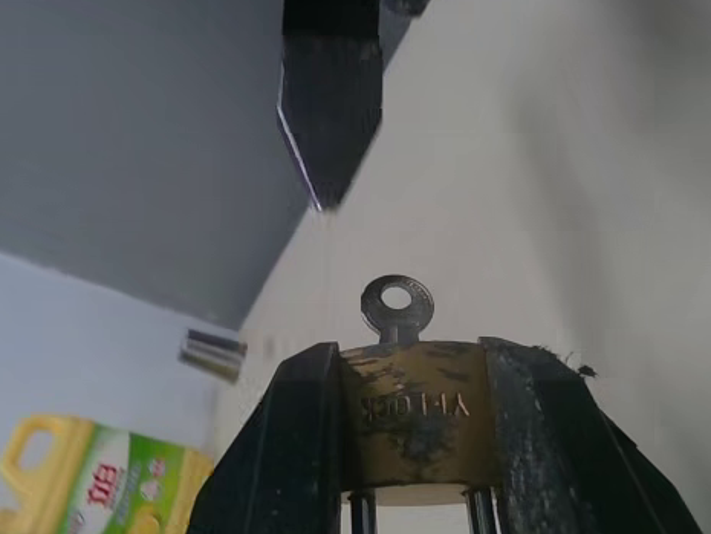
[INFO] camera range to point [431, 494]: 8.9 centimeters
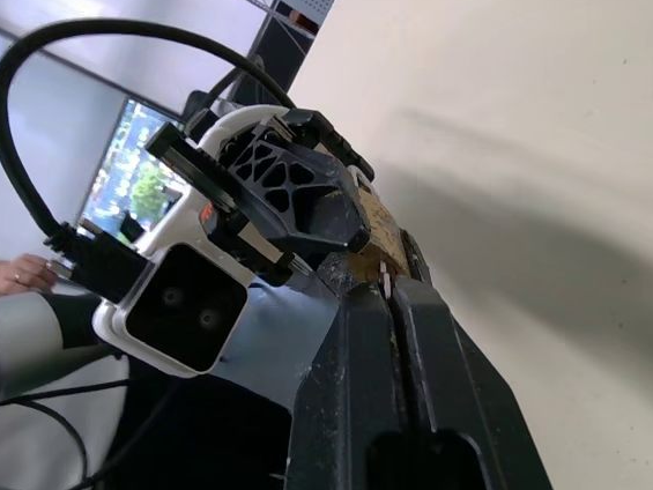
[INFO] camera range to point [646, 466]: 13.2 centimeters
